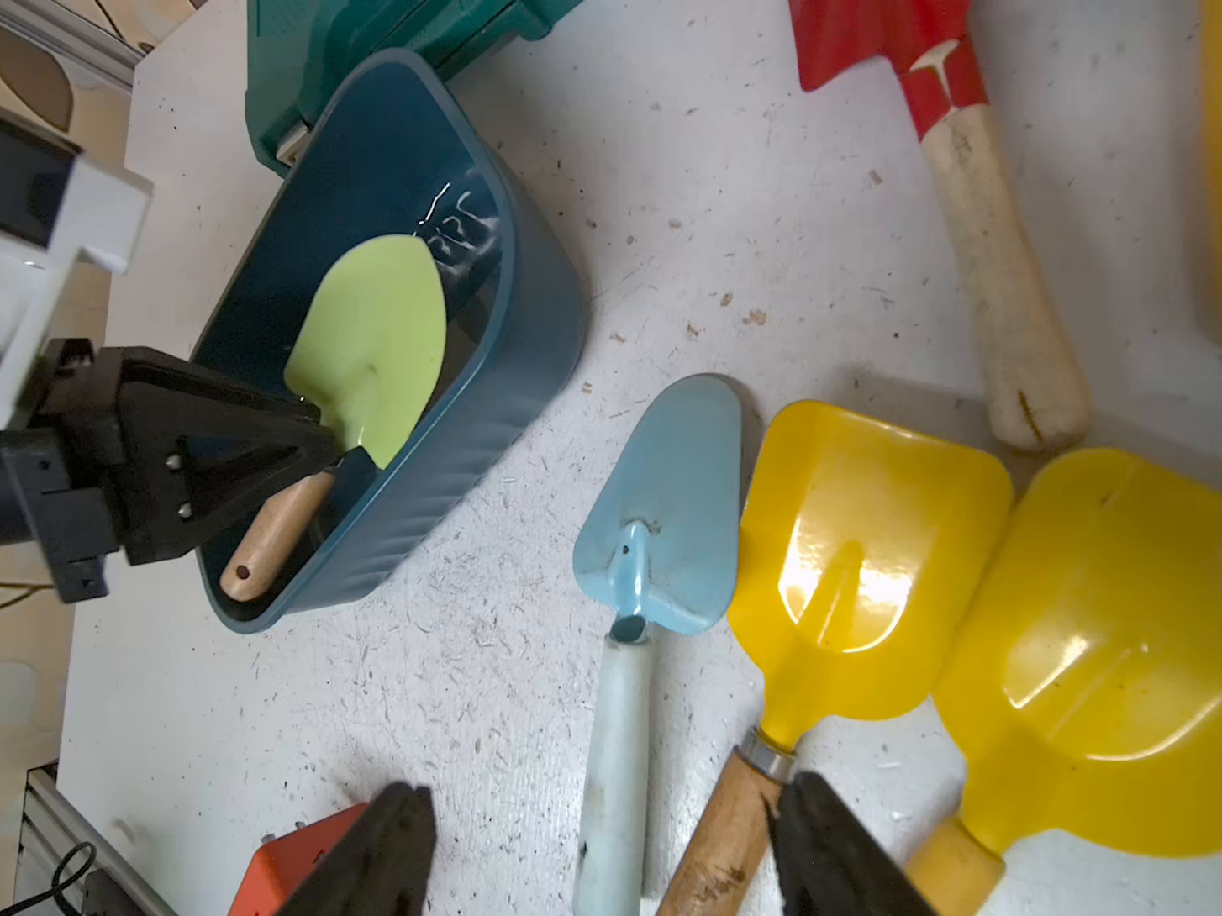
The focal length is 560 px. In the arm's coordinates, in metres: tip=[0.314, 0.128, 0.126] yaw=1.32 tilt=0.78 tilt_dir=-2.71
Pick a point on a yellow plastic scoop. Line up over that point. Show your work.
Yellow plastic scoop: at (1162, 681)
Where the gripper would land: (769, 691)
Offset right in the image ≈ 0.095 m
Offset up in the image ≈ 0.014 m
Image right, in the arm's axes = (cos(yaw), sin(yaw)) = (cos(1.32), sin(1.32)) = (0.248, 0.969)
Image up, in the arm's axes = (-sin(yaw), cos(yaw)) = (-0.969, 0.248)
Move = offset right × image right + offset up × image up = 0.095 × (0.248, 0.969) + 0.014 × (-0.969, 0.248) = (0.010, 0.096) m
Goal = tip + move = (0.314, 0.128) + (0.010, 0.096) = (0.324, 0.224) m
Distance to move = √(0.010² + 0.096²) = 0.097 m
Lined up before moving (within 0.02 m)? 0.097 ≥ 0.02, so no
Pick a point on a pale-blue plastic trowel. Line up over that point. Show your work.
Pale-blue plastic trowel: at (658, 540)
Where the gripper would land: (769, 691)
Offset right in the image ≈ -0.032 m
Offset up in the image ≈ 0.047 m
Image right, in the arm's axes = (cos(yaw), sin(yaw)) = (cos(1.32), sin(1.32)) = (0.248, 0.969)
Image up, in the arm's axes = (-sin(yaw), cos(yaw)) = (-0.969, 0.248)
Move = offset right × image right + offset up × image up = -0.032 × (0.248, 0.969) + 0.047 × (-0.969, 0.248) = (-0.053, -0.019) m
Goal = tip + move = (0.314, 0.128) + (-0.053, -0.019) = (0.261, 0.109) m
Distance to move = √((-0.053)² + (-0.019)²) = 0.056 m
Lined up before moving (within 0.02 m)? 0.056 ≥ 0.02, so no
